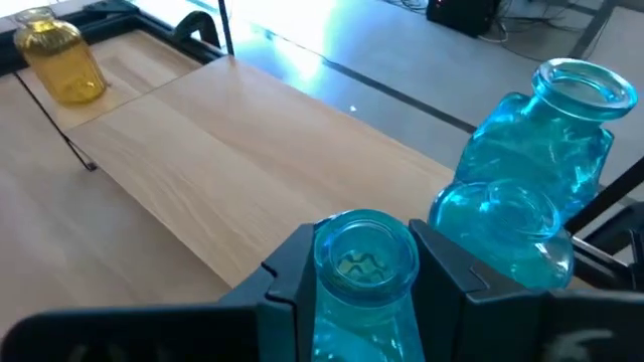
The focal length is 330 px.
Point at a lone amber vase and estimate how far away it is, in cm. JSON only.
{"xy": [58, 60], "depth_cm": 35.9}
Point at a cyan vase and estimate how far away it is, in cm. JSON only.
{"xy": [364, 263], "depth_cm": 9.1}
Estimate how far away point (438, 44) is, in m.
2.407
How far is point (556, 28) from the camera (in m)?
2.673
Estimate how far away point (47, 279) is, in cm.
25.6
